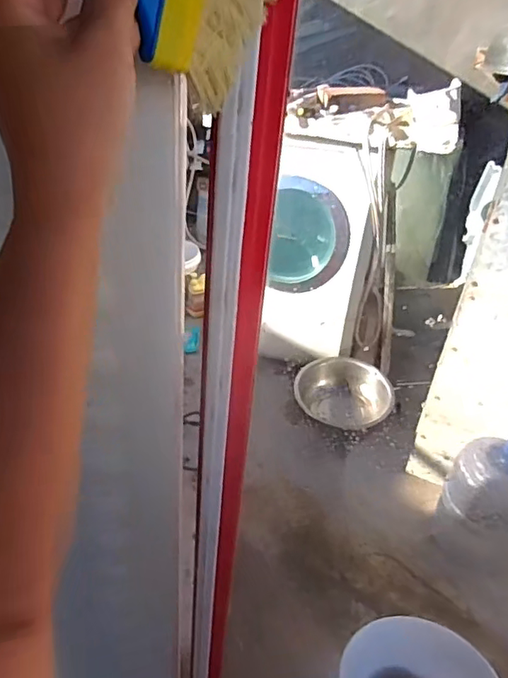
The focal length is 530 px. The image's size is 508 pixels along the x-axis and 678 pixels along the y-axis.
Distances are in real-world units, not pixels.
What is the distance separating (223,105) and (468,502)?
4.924 ft

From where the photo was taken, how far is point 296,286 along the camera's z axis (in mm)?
2016

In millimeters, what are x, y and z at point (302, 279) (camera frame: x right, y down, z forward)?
(175, -222, 1984)

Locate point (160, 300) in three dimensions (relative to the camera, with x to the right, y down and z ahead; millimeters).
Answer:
(-79, -32, 439)

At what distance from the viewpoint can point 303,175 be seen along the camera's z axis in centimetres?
196.3

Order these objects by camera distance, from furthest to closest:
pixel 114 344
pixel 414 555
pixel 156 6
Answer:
pixel 414 555, pixel 114 344, pixel 156 6

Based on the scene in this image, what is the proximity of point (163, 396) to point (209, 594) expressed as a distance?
30.7 centimetres

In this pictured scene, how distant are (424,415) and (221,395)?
145.1 cm

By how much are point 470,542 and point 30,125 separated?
1.89 meters

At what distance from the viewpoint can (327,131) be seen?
184.5 centimetres

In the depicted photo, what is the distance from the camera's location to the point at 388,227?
2.04 metres

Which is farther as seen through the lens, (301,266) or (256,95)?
(301,266)

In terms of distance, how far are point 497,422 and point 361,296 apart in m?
0.67

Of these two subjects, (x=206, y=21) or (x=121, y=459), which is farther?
(x=121, y=459)

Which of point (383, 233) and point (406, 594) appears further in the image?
point (383, 233)

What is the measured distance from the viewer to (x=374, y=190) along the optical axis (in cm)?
184.4

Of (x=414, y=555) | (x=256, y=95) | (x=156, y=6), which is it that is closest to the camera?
(x=156, y=6)

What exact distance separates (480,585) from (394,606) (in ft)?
1.10

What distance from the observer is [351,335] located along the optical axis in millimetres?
2133

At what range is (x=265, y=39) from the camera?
301 millimetres

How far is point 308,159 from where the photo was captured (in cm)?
193.7

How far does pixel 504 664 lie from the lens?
142.5cm

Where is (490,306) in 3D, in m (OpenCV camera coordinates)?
(0.620, -0.087, 1.450)
